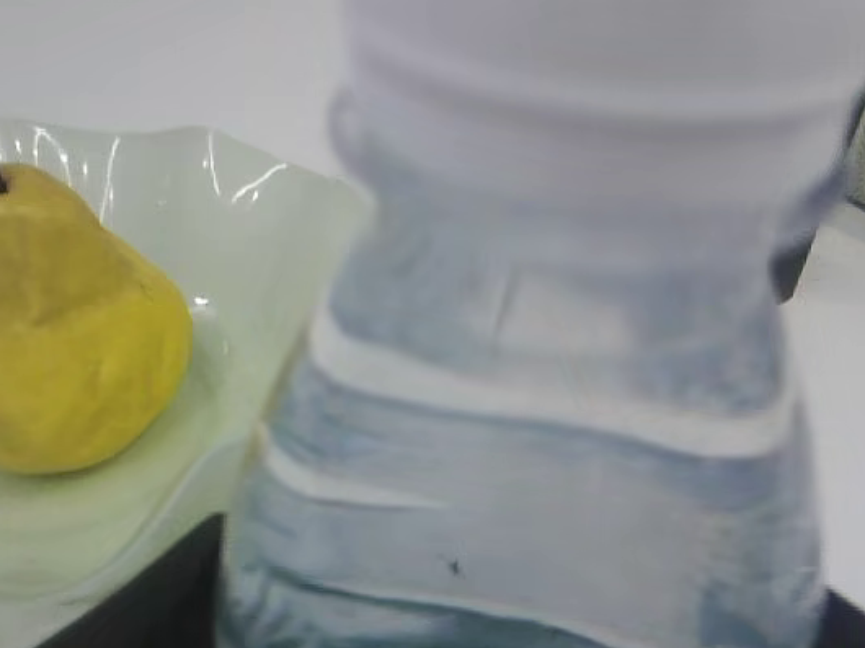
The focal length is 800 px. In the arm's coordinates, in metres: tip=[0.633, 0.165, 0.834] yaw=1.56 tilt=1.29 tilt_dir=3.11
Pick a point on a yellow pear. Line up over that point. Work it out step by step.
Yellow pear: at (59, 333)
Where the gripper would land: below the image
Offset right in the image: about -0.106 m
Offset up in the image: about 0.099 m
Image right, in the arm's axes = (cos(yaw), sin(yaw)) = (cos(1.56), sin(1.56)) = (0.011, 1.000)
Image up, in the arm's axes = (-sin(yaw), cos(yaw)) = (-1.000, 0.011)
Move = offset right * image right + offset up * image up = -0.106 * (0.011, 1.000) + 0.099 * (-1.000, 0.011) = (-0.100, -0.105) m
New position = tip + move = (0.633, 0.165) + (-0.100, -0.105) = (0.533, 0.060) m
Distance to move = sqrt((-0.100)^2 + (-0.105)^2) = 0.145 m
Lined up already (within 0.02 m)? 0.145 >= 0.02, so no
